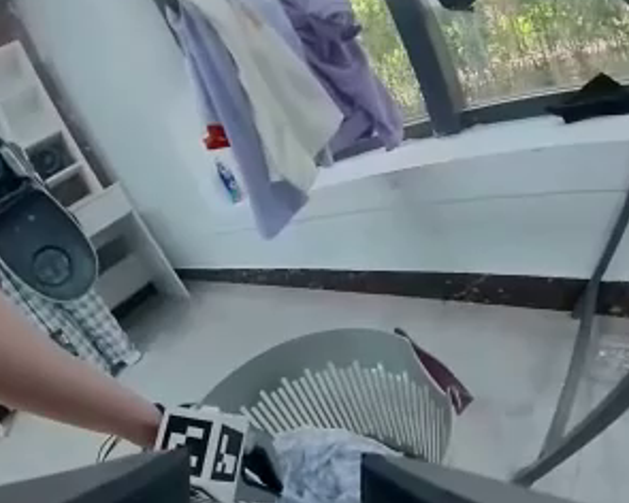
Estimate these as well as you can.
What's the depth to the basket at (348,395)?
~48.3 cm
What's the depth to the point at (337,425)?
~50.5 cm
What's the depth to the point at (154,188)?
~163.0 cm
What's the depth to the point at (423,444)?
~40.1 cm
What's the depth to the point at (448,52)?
~86.0 cm
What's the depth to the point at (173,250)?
~193.0 cm
